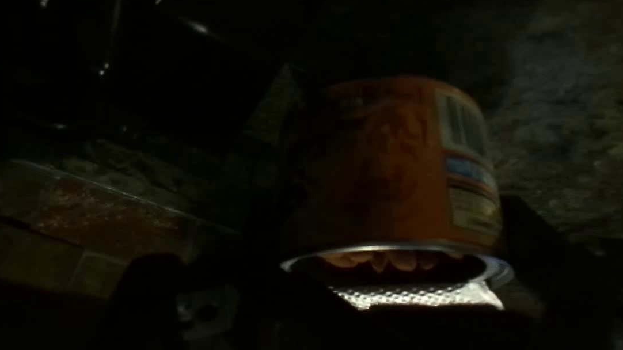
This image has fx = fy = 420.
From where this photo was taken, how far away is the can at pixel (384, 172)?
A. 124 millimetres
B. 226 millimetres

A

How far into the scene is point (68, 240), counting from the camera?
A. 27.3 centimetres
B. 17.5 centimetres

A

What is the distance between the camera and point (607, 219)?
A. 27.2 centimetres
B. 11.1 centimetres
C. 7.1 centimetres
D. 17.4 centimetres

A

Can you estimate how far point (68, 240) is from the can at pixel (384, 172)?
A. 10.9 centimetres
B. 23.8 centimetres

B

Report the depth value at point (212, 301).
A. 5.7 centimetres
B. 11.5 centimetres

B

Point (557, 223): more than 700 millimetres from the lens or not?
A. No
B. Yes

A

